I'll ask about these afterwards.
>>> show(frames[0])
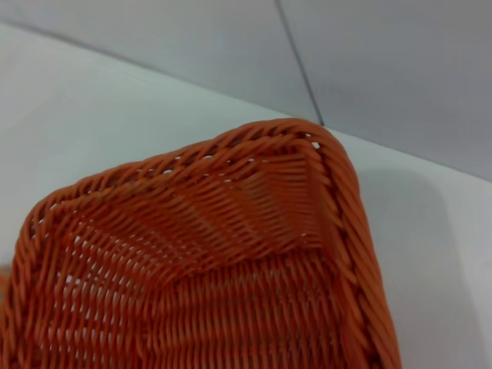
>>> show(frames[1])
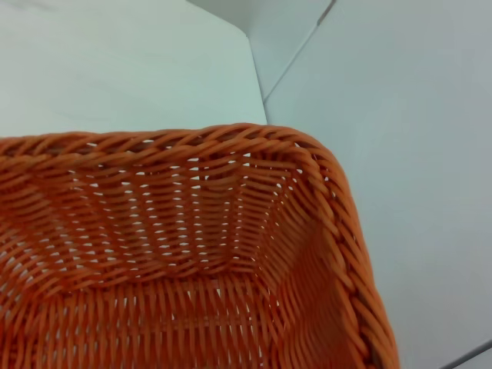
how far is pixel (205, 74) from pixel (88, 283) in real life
about 14.2 inches
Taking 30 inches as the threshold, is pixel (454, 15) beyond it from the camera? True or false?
false
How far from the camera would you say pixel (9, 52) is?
about 17.1 inches
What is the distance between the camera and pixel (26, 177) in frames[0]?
about 17.9 inches
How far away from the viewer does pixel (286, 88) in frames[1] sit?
about 22.8 inches
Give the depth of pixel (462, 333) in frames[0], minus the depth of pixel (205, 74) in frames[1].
-13.1 inches
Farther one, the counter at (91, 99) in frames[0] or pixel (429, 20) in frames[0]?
the counter at (91, 99) in frames[0]
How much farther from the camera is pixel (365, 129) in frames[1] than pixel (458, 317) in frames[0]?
5.6 inches
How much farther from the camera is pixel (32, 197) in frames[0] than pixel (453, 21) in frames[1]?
3.8 inches
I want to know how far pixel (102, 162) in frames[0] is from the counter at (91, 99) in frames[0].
about 3.5 inches
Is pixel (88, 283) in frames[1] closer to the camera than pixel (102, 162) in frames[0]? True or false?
true
